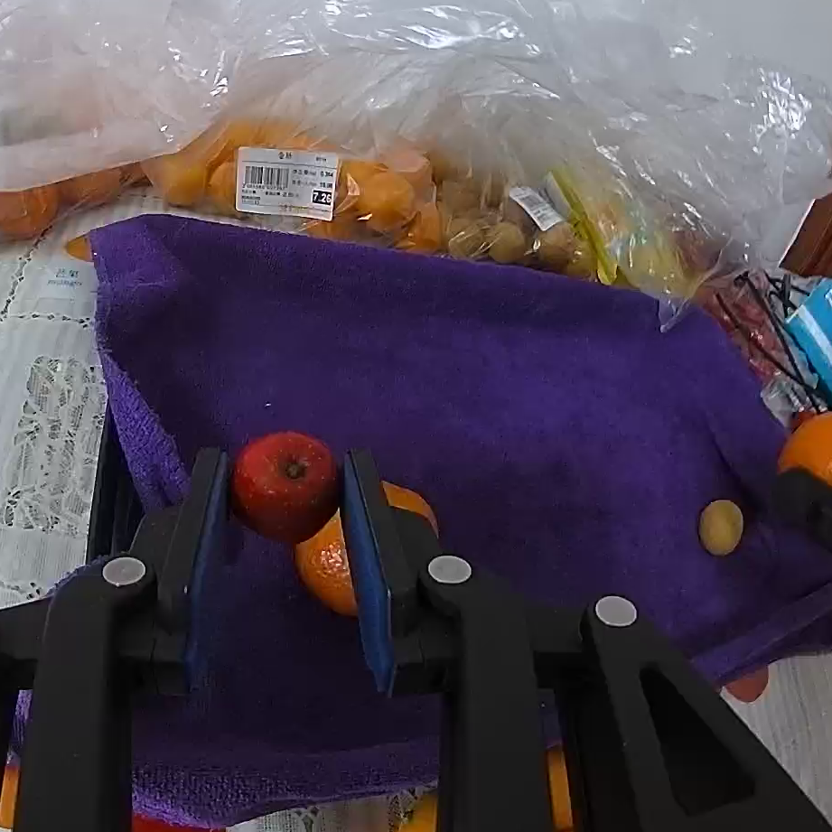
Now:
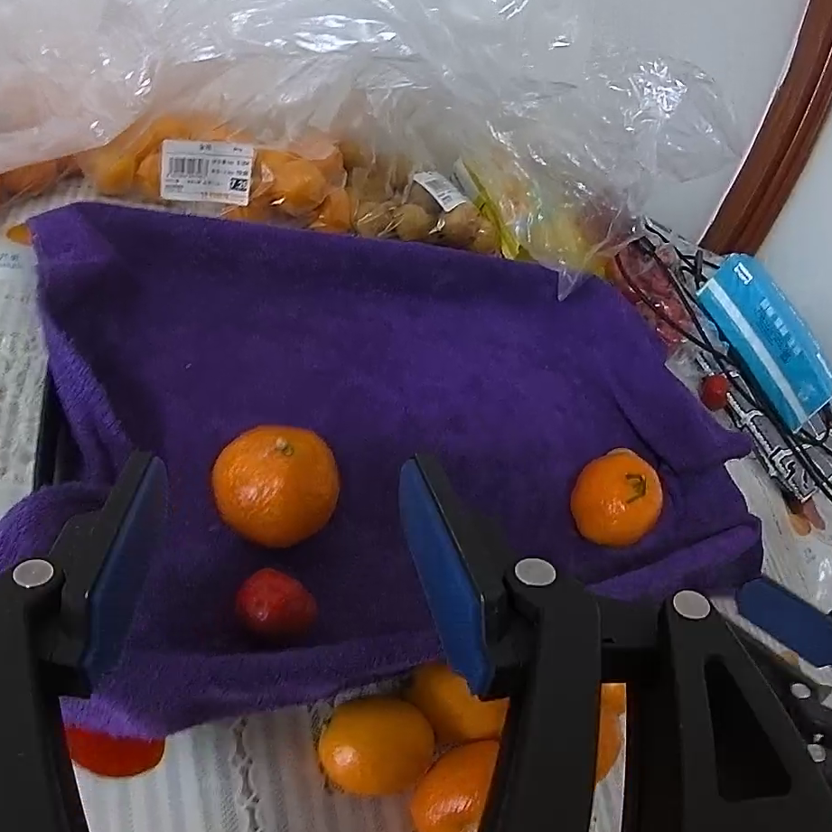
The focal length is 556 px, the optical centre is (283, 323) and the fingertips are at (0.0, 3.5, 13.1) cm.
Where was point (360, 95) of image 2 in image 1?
[454, 102]
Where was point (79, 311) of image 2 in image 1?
[144, 338]
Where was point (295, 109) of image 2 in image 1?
[385, 116]
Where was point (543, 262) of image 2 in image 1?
[644, 289]
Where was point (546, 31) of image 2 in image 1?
[667, 35]
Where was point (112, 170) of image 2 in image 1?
[182, 179]
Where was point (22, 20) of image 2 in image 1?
[78, 9]
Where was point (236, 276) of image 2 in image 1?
[320, 301]
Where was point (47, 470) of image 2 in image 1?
[104, 522]
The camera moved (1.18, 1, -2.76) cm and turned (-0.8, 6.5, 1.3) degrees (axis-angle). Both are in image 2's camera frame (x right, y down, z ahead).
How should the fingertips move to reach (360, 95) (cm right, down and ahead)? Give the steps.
Same point in image 1: (454, 102)
Lens distortion: too large to triangulate
Estimated depth: about 28.7 cm
Right of the camera: about 4.3 cm
Down from the camera: about -12.6 cm
Offset = (right, down, depth) - fingertips = (4.3, -12.6, 28.7) - (0.0, 3.5, 13.1) = (4.3, -16.1, 15.6) cm
If I closed now, would that point be between the fingertips? no
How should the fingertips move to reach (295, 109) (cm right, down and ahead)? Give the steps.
Same point in image 1: (385, 116)
Lens distortion: too large to triangulate
Estimated depth: about 29.0 cm
Right of the camera: about 0.7 cm
Down from the camera: about -11.8 cm
Offset = (right, down, depth) - fingertips = (0.7, -11.8, 29.0) - (0.0, 3.5, 13.1) = (0.7, -15.3, 15.9) cm
If I closed now, would that point be between the fingertips? no
